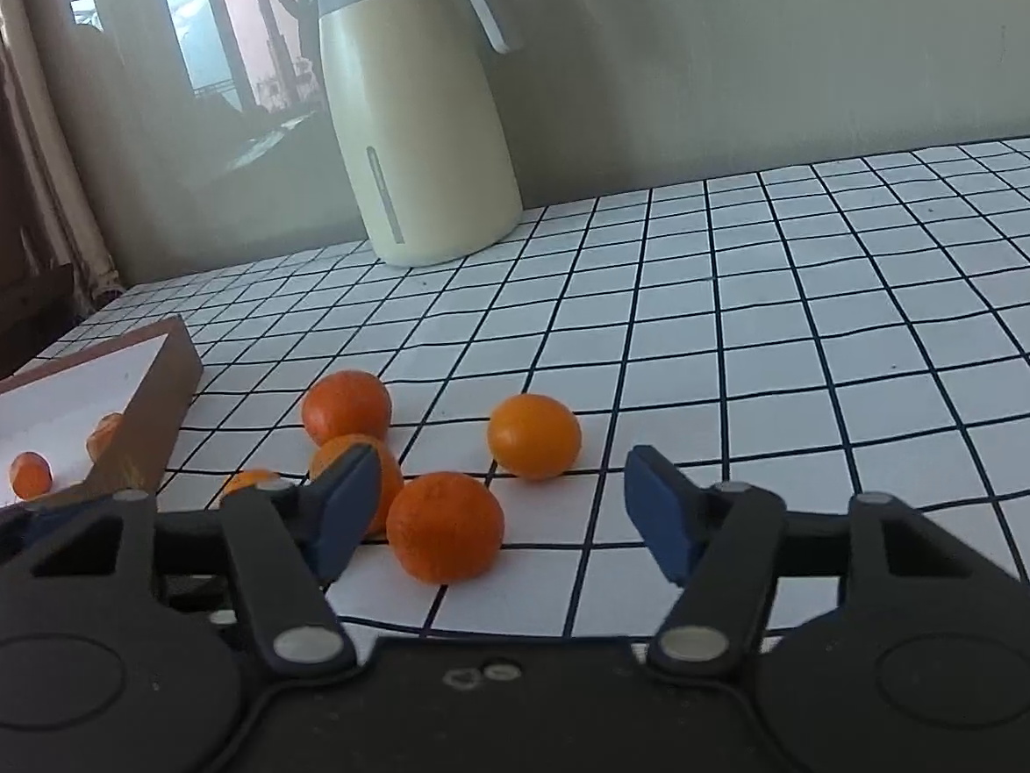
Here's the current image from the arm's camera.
1. When the round orange near (531,434) and the orange-brown fruit near (346,403) are slid together sideways, which edge of the round orange near (531,434) makes contact, left or right?
Left.
2. If the round orange near (531,434) slid into the orange-brown fruit near (346,403), which way would the orange-brown fruit near (346,403) get knocked from the camera's view, left or right?
Left.
3. If the gripper ignored the item closer to the image's top edge, which of the cream thermos jug or the orange-brown fruit near (346,403) would it pick?
The orange-brown fruit.
4. Would the cream thermos jug have a smaller row number than the round orange near (531,434) in an image array where row 0 is the top?
Yes.
